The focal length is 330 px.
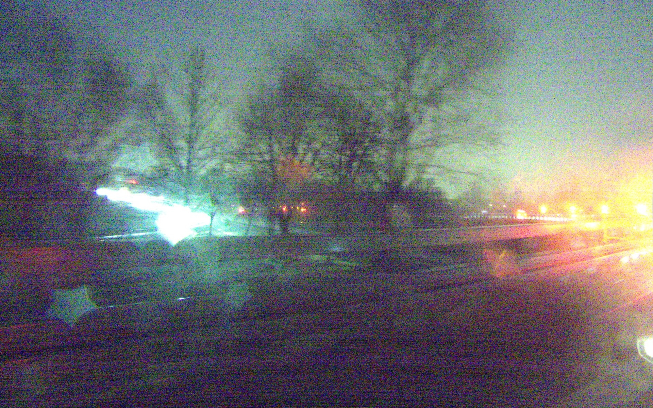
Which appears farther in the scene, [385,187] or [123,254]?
[123,254]

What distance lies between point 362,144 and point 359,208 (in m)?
15.6

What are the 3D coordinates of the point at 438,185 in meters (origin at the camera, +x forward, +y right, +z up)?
(16.48, 5.39, 0.99)

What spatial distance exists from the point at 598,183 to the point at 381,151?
716 cm

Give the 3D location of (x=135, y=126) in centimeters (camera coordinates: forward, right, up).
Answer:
(1514, -875, 345)

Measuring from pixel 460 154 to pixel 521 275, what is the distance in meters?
12.2

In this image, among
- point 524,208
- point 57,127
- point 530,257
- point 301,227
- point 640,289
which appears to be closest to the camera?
point 301,227

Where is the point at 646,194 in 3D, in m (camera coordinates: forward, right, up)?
(45.53, 43.11, 1.60)

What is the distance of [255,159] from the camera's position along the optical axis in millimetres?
18608

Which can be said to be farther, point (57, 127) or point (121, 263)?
point (121, 263)

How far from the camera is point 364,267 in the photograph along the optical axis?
11800 mm

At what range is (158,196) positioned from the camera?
32346mm

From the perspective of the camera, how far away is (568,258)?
5481mm

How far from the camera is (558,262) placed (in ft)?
17.0

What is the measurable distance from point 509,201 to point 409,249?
8576 cm

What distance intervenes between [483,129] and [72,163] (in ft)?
52.9

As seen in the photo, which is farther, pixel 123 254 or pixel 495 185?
pixel 123 254

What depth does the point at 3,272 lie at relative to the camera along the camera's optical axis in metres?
17.2

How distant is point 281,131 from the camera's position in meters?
11.0

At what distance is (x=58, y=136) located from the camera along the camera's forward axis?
12503 millimetres

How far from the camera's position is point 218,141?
67.4 feet

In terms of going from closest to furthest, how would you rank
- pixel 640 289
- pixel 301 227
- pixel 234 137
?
pixel 301 227, pixel 640 289, pixel 234 137

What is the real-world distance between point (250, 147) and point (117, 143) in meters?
7.79
